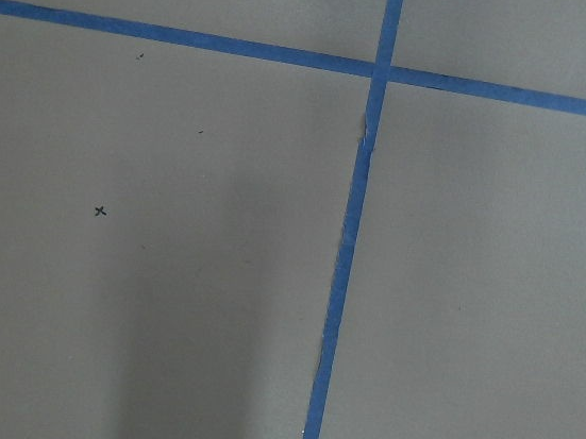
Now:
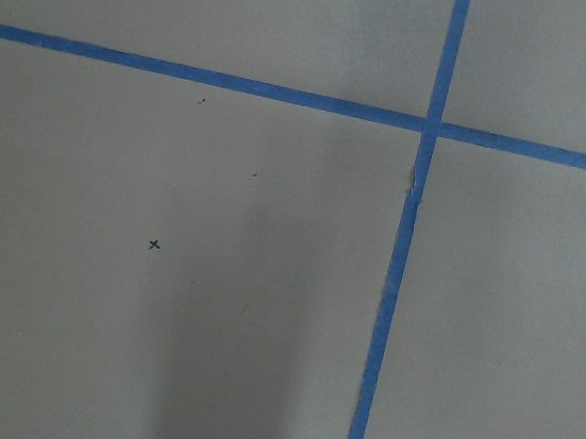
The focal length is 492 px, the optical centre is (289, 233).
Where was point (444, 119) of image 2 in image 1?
[393, 63]
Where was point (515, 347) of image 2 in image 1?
[475, 291]
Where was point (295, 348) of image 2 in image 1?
[253, 308]
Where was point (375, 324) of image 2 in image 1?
[334, 278]
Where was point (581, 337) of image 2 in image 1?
[540, 278]
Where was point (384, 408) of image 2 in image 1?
[347, 362]
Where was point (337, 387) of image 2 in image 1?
[298, 344]
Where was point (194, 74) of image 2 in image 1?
[129, 28]
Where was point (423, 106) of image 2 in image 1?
[372, 50]
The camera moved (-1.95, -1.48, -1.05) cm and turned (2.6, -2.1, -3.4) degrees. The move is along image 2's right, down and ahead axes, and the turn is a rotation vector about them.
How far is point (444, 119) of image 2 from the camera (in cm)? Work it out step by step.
In image 1: (393, 63)
Lens distortion: small
Without the rotation = (393, 63) rotated by (-2.6, 2.1, 3.4) degrees = (420, 93)
Parallax in y = 93 − 119 = -26 px
Pixels from centre = 93 − 233 = -140 px
Depth = (focal length × move down − pixels from centre × move ahead) ÷ parallax = (492 × (-1.48) − (-140) × (-1.05)) ÷ (-26) = (-728.16 − 147) ÷ (-26) = -875.16 ÷ (-26) = 33.7 cm
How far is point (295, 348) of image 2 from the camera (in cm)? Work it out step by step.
In image 1: (253, 308)
Lens distortion: small
Without the rotation = (253, 308) rotated by (-2.6, 2.1, 3.4) degrees = (266, 329)
Parallax in x = 266 − 295 = -29 px
Pixels from centre = 266 − 289 = -23 px
Depth = (focal length × move right − pixels from centre × move ahead) ÷ parallax = (492 × (-1.95) − (-23) × (-1.05)) ÷ (-29) = (-959.4 − 24.15) ÷ (-29) = -983.55 ÷ (-29) = 33.9 cm
